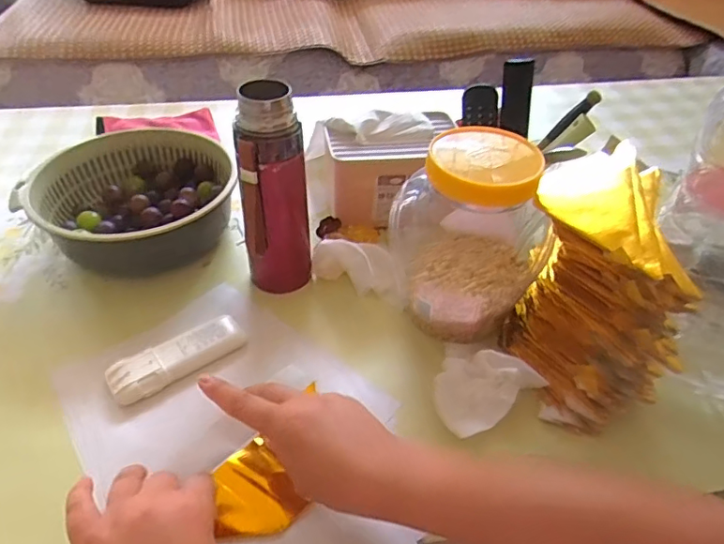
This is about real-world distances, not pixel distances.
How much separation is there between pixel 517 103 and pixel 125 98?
1.02m

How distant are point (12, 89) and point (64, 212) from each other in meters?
0.84

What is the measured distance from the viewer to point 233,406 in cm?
38.0

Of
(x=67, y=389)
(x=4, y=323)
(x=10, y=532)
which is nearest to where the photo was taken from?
(x=10, y=532)

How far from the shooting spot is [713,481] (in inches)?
17.60

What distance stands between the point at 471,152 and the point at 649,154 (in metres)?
0.58

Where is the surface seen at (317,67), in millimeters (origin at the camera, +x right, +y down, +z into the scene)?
(-111, -510, 1325)

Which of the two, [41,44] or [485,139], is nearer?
[485,139]

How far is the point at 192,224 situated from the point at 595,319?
429 millimetres

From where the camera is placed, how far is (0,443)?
44.3 centimetres

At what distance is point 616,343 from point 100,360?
0.46 meters

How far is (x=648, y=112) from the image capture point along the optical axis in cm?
98.3

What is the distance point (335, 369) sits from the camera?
0.51 metres

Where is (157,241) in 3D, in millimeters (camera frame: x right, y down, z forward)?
(-230, -34, 597)

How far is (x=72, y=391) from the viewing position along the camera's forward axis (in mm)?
477

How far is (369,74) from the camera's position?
1.37 meters

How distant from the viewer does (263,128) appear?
47.1 cm

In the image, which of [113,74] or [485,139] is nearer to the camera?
[485,139]

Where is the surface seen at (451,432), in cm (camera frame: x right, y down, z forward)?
(7.6, 13.6, 44.9)

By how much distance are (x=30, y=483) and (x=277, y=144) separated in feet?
1.13

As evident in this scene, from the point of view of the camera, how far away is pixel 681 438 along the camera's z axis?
0.46 metres

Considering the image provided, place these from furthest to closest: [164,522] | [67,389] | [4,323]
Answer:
[4,323]
[67,389]
[164,522]

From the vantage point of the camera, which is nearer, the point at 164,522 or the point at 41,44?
the point at 164,522
